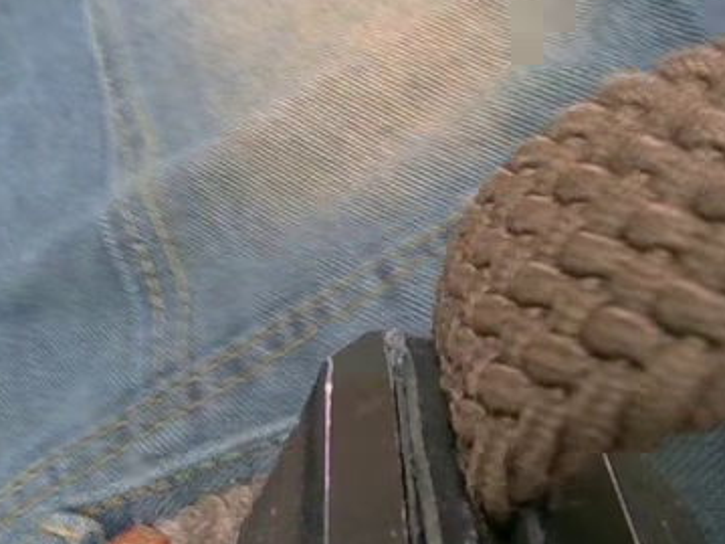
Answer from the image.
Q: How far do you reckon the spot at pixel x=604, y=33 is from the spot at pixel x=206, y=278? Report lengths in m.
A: That's roughly 0.09 m.
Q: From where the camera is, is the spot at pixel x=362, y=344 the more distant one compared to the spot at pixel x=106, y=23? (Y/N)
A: N.
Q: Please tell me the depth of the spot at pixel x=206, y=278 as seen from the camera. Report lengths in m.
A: The spot at pixel x=206, y=278 sits about 0.17 m away.
